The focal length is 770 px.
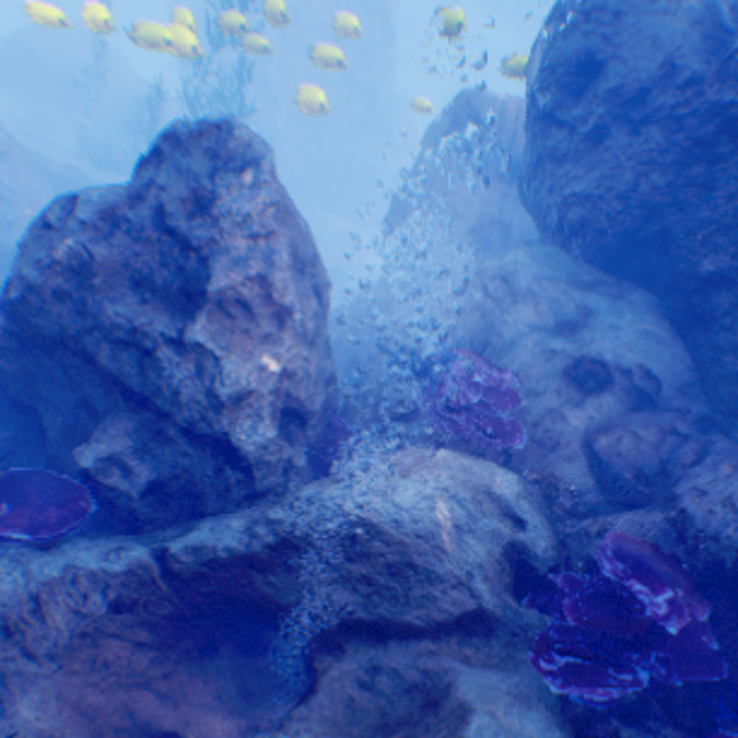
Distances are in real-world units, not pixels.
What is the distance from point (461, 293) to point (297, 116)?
104 feet

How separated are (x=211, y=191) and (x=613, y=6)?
5284 millimetres

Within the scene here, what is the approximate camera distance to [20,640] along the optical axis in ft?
19.9

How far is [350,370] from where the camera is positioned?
12455mm

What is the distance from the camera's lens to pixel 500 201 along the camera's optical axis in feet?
47.5

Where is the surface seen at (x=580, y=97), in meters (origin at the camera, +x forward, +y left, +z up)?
(9.51, -2.56, 3.14)

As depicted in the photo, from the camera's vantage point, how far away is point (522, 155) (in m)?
11.3

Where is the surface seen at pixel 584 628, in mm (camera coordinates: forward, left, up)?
(5680, -1698, -2045)

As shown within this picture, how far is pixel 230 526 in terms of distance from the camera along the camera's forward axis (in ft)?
20.3

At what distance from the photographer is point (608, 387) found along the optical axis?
8.08 metres

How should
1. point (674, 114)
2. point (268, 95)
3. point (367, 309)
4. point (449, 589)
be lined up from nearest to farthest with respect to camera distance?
point (449, 589), point (674, 114), point (367, 309), point (268, 95)

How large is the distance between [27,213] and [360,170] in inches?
793

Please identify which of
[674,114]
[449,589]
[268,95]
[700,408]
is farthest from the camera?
[268,95]

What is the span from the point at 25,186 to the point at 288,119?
17232mm

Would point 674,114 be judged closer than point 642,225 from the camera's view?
Yes

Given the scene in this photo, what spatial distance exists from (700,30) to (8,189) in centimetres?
1761

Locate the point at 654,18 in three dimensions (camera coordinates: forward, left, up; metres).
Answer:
(8.79, -3.17, 3.77)

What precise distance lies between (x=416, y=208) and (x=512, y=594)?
9900mm

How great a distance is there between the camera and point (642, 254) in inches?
348

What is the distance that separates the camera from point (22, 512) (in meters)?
6.62

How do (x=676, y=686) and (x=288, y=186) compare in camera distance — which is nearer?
(x=676, y=686)

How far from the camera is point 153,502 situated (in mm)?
7125
